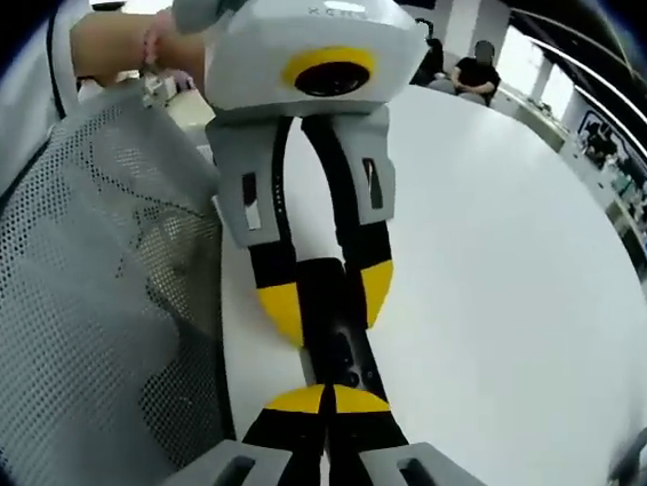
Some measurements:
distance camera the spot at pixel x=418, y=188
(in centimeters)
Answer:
25.7
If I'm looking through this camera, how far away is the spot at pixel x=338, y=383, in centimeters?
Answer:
12.0
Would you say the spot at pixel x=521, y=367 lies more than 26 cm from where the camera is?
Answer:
no
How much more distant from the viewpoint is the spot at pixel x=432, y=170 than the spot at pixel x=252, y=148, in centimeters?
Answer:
17.9
